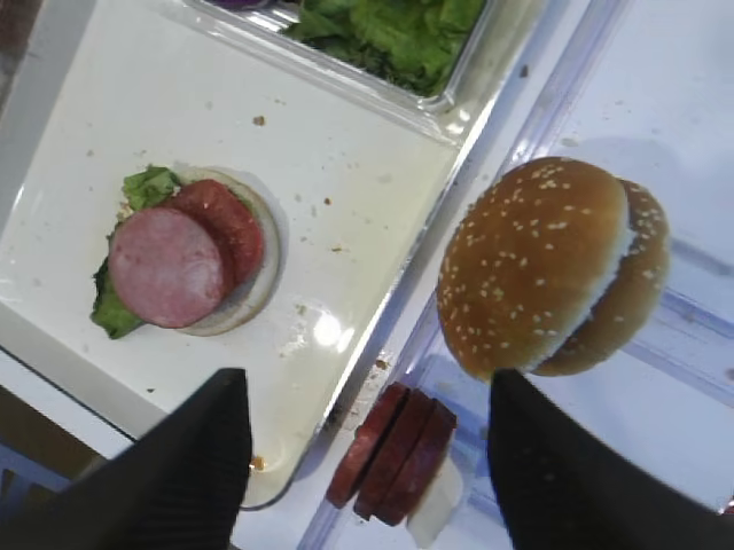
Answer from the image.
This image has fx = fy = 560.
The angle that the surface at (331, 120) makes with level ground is 1 deg.
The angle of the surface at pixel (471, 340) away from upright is 39 deg.
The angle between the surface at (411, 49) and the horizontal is 11 deg.
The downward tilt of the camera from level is 75 deg.
